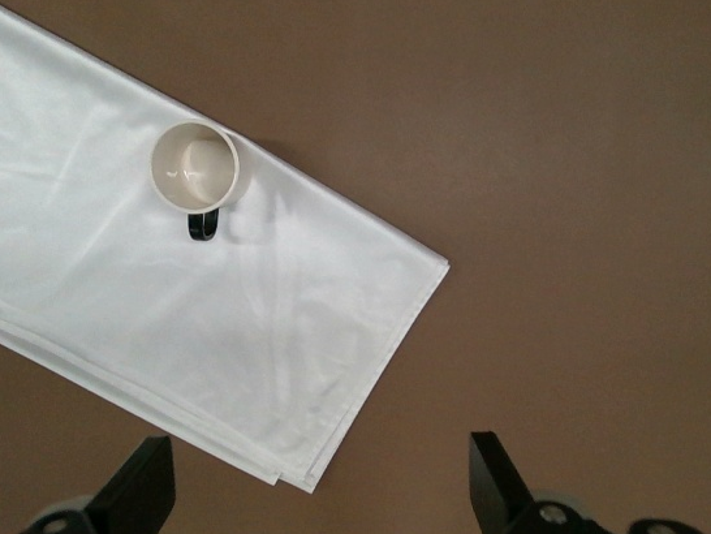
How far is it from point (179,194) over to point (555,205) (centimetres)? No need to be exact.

44 centimeters.

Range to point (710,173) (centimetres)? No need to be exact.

59 centimeters.

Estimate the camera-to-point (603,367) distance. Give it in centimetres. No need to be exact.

62 centimeters.

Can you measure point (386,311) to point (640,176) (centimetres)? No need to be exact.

34 centimeters.

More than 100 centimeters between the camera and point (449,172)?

No.

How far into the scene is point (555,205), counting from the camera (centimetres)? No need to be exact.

60 centimeters.

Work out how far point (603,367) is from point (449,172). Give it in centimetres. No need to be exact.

31 centimeters.

